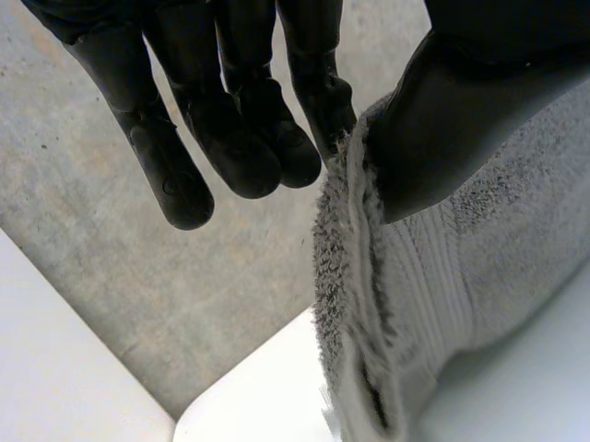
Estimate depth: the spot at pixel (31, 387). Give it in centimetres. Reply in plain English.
It's about 39.8 cm away.
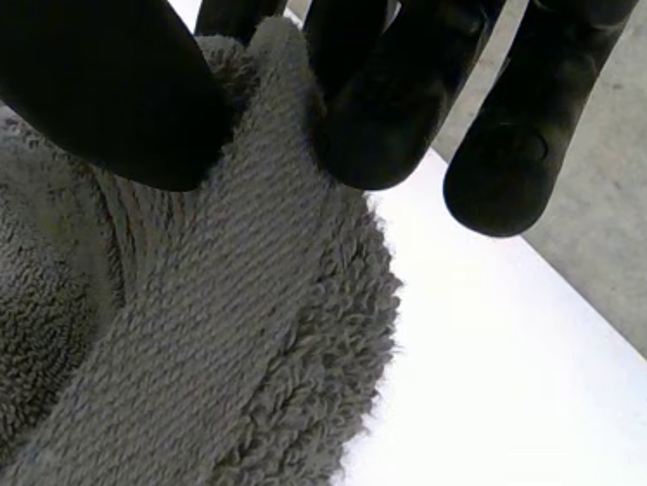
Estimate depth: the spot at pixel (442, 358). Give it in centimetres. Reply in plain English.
It's about 44.8 cm away.
